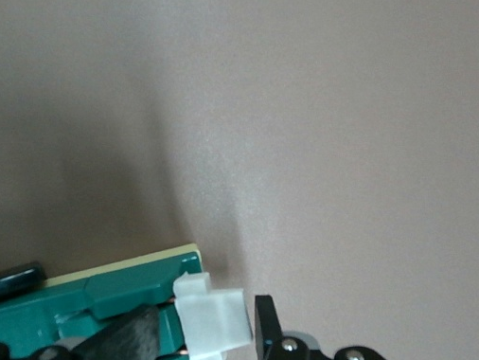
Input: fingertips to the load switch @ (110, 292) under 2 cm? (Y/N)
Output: N
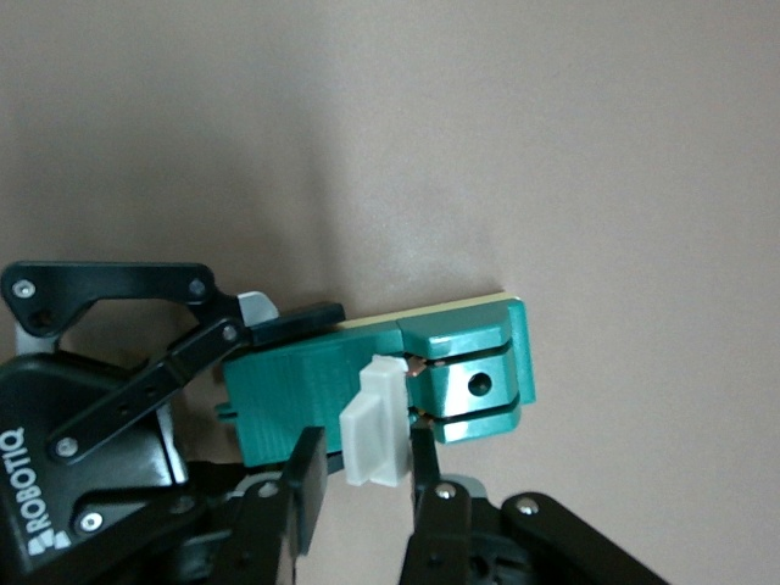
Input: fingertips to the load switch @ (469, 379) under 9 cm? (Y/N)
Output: Y
